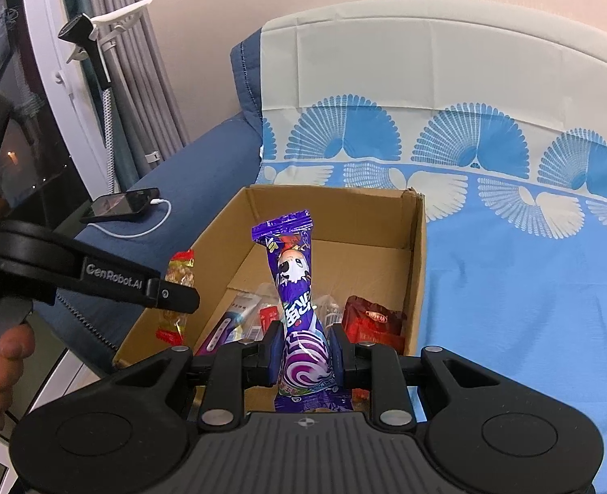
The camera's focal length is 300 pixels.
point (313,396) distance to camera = 11.4 centimetres
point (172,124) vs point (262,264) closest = point (262,264)
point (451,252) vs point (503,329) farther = point (451,252)
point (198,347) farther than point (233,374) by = 29.8 centimetres
